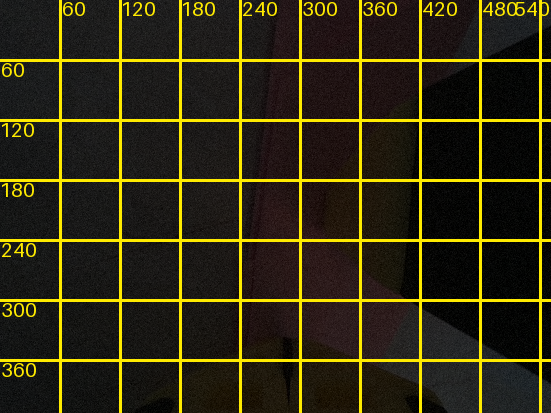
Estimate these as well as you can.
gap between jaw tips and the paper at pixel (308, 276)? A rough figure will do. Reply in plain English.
Distance from the fingertips to the paper at pixel (308, 276): 2 cm.

